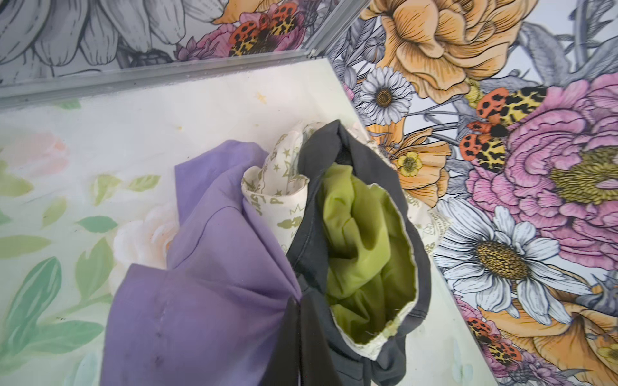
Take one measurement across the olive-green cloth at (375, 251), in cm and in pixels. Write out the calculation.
Actual size ≈ 9.3 cm
Edge pixels: (329, 255), (411, 249)
Size in pixels = sqrt((411 - 329)^2 + (255 - 249)^2) = 82 px
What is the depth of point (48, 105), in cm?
21.3
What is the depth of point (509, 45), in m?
0.366
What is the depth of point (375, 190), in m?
0.265
